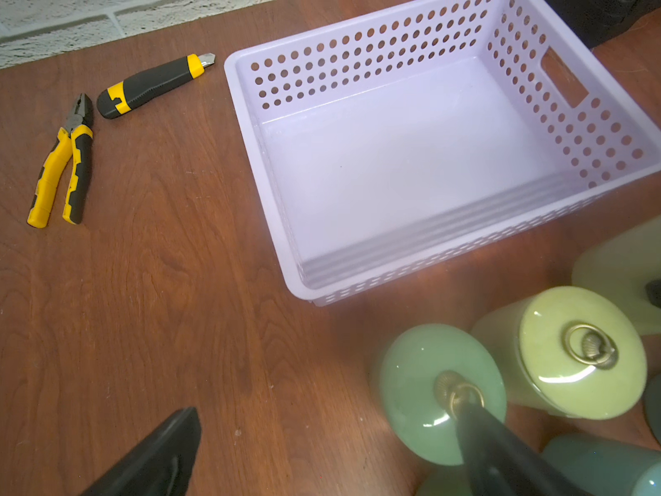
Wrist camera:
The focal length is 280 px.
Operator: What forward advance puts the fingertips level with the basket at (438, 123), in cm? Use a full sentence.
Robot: The approach-axis offset between the TCP and the basket at (438, 123) is 31.8 centimeters.
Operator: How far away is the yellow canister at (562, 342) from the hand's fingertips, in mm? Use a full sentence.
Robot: The Euclidean distance from the gripper fingertips to the yellow canister at (562, 342) is 170 millimeters.
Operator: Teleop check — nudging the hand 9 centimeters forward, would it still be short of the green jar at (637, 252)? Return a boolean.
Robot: True
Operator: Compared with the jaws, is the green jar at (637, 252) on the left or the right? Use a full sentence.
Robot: To line up with the green jar at (637, 252), the gripper must shift right.
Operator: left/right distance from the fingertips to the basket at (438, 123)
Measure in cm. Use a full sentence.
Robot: Laterally, the basket at (438, 123) lies away from the gripper tips by 13.4 centimeters right.
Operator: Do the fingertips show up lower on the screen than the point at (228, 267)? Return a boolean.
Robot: True.
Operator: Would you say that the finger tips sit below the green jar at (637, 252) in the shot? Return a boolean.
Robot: True.
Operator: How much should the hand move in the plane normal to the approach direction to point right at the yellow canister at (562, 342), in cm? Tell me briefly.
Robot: Move 14.8 centimeters right and 3.8 centimeters down.
